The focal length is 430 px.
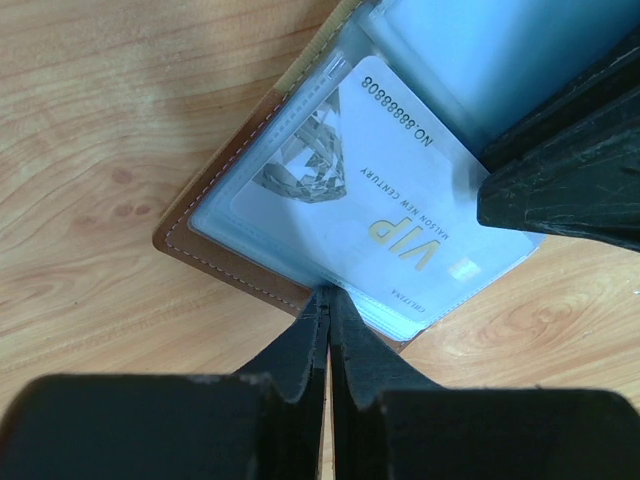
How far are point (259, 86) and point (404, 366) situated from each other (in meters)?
0.080

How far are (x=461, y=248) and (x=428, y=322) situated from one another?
0.035 m

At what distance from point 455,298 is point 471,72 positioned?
7.4 cm

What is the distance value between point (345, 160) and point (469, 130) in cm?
3.3

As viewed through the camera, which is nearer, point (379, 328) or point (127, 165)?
point (127, 165)

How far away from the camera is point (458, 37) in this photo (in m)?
0.098

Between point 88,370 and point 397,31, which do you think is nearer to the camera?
point 397,31

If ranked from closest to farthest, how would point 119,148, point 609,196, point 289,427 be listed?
point 289,427 → point 609,196 → point 119,148

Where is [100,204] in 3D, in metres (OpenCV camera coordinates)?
(-0.063, -0.010, 0.125)

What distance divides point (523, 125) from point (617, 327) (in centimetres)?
13.7

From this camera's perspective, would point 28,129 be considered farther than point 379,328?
No

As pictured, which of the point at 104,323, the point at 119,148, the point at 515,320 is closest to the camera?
the point at 119,148

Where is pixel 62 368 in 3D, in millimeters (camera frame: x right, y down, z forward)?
(-91, 45, 153)

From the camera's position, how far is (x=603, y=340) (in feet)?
0.633

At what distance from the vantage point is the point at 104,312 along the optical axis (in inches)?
5.67

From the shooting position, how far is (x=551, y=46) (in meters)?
0.101

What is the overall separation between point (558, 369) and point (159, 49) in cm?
20.8

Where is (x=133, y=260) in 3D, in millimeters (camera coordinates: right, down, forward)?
(-58, 6, 136)

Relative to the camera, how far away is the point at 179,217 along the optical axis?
0.122 m

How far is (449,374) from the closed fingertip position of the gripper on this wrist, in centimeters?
7.7

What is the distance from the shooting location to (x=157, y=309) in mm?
147

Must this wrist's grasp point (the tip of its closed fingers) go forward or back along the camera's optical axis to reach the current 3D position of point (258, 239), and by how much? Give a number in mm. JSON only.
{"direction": "back", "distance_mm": 24}

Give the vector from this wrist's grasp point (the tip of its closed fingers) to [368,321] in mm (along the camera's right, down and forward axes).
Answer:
(14, 10, 3)

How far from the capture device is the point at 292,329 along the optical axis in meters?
0.103

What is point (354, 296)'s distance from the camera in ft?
0.471

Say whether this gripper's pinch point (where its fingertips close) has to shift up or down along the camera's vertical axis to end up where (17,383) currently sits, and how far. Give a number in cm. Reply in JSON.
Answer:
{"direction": "down", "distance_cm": 3.2}

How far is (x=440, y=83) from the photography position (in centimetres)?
10.4
